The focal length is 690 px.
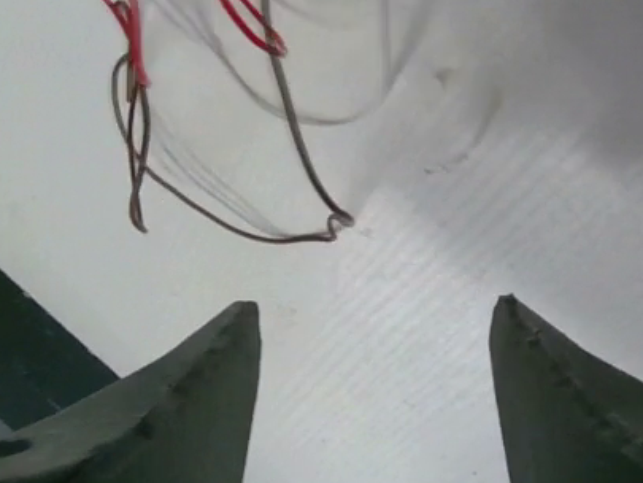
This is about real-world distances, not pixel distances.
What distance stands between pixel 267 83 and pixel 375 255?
6.5cm

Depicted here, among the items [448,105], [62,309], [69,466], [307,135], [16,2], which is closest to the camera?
[69,466]

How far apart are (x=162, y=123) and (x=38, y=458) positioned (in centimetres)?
18.9

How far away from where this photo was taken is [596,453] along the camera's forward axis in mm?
76

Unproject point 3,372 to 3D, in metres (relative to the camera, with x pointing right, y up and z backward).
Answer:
(-0.182, -0.075, -0.411)

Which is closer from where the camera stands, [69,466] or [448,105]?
[69,466]

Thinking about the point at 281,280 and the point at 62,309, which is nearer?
the point at 281,280

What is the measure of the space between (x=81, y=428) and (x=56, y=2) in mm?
204

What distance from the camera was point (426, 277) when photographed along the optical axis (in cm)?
22.1

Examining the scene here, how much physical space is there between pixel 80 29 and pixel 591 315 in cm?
19.6

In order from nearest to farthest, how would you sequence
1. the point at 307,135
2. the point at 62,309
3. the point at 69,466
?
1. the point at 69,466
2. the point at 307,135
3. the point at 62,309

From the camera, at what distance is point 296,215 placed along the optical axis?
9.32 inches

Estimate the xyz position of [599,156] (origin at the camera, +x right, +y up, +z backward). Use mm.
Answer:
(73, 22, -174)

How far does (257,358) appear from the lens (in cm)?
14.8

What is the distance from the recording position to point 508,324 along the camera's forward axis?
0.127 meters

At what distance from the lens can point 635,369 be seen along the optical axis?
0.198 meters

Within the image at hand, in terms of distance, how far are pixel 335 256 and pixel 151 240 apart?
0.087 metres

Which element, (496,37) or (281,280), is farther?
(281,280)

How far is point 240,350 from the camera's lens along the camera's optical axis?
0.129 meters

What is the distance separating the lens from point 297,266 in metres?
0.248

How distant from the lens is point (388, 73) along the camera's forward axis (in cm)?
19.3

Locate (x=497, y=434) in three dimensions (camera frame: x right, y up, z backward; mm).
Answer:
(63, -68, -240)

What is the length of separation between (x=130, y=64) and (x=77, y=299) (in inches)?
5.36
